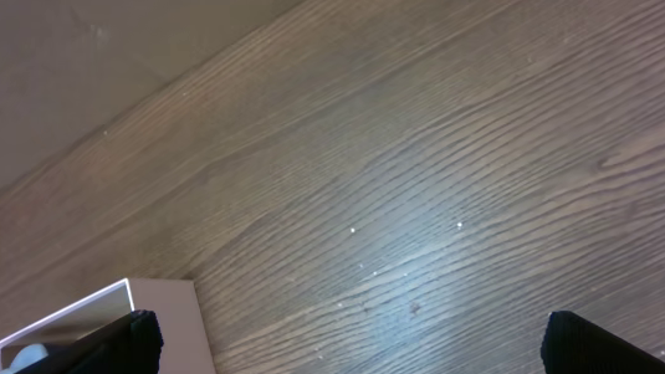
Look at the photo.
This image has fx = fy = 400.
When the spot at pixel (399, 365) and the spot at pixel (328, 129) are compared by distance to the camera, the closer is the spot at pixel (399, 365).
Along the camera's viewing axis, the spot at pixel (103, 114) is 59.2 cm out.
The distance between the lens and the spot at pixel (445, 251) is 41.0 cm.
